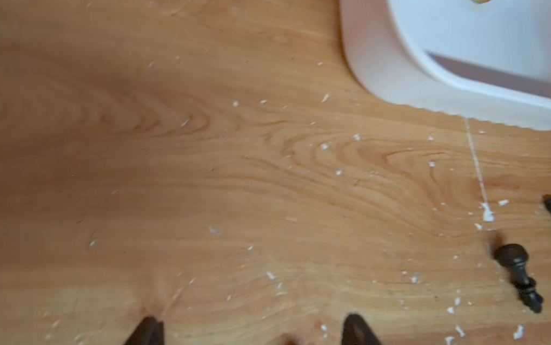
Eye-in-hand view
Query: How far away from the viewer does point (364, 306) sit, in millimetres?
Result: 230
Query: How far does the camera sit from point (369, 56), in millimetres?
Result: 222
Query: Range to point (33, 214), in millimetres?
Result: 164
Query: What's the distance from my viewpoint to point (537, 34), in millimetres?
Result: 342
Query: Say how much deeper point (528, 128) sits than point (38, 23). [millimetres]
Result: 130
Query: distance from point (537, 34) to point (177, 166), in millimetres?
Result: 349
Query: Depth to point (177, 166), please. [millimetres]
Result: 195
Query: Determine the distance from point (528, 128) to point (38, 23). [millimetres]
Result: 351
